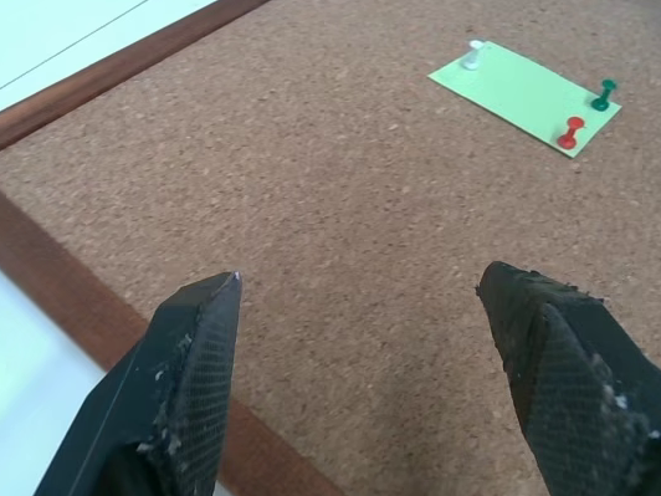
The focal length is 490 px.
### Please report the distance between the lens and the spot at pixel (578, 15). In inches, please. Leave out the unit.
10.9

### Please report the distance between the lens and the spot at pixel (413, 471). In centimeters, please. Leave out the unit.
13.0

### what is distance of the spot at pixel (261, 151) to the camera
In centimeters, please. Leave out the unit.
19.7

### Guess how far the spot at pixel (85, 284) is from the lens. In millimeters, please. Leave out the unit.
155

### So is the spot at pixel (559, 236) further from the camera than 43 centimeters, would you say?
no

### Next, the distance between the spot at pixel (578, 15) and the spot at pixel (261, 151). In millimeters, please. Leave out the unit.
210

